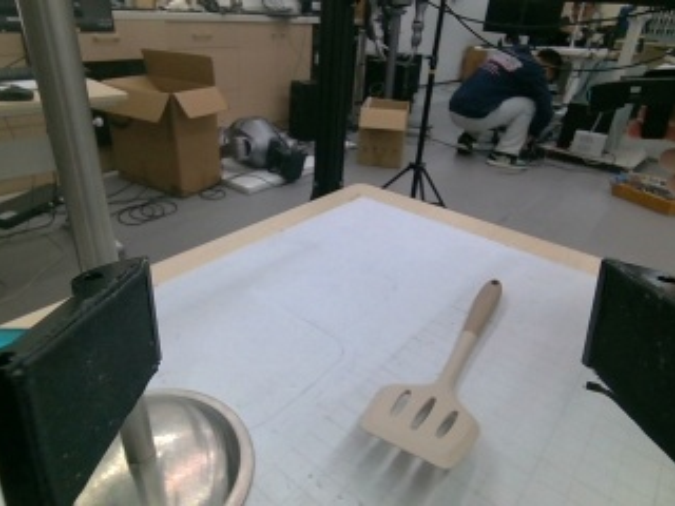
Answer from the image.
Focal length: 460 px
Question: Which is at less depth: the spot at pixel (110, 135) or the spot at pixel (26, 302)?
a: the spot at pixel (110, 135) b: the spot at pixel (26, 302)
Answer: b

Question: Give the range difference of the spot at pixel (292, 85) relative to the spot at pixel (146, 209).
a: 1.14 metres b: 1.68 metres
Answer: a

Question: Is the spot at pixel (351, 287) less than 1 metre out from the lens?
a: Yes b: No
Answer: a

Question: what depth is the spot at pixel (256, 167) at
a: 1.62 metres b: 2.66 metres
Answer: b

